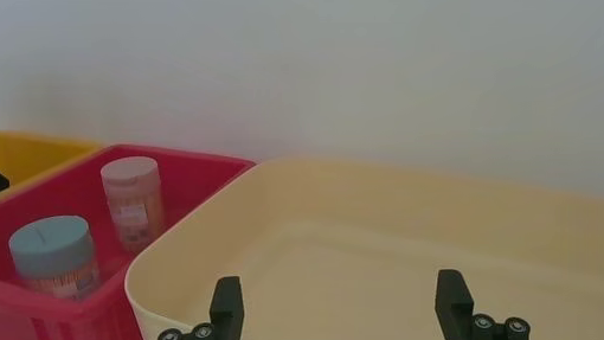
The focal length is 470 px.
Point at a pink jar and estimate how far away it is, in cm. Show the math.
Pixel: (130, 178)
Edges: (111, 208), (160, 197)
Span in the image = √((160 − 111)² + (208 − 197)²) = 50 px
True span ≈ 4.3 cm
Depth = focal length × true span / span in the image = 470 × 4.3 / 50 = 40.4 cm
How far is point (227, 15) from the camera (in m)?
0.437
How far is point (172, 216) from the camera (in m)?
0.490
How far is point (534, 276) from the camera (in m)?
0.398
